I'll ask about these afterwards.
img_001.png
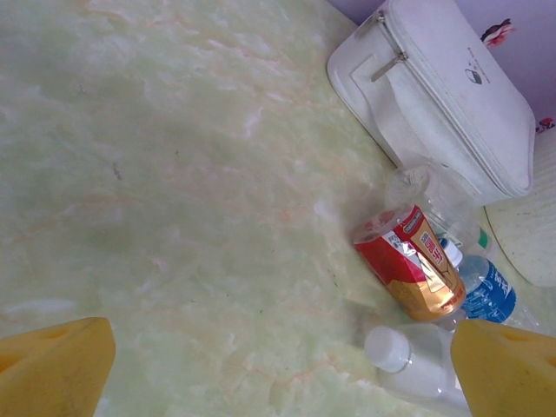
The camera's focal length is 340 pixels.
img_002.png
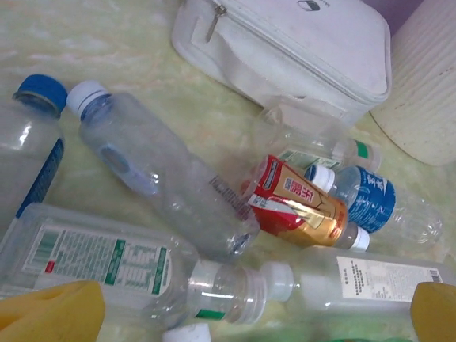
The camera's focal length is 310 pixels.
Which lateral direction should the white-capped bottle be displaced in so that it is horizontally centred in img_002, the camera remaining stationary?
Right.

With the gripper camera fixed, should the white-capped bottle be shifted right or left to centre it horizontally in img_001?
Left.

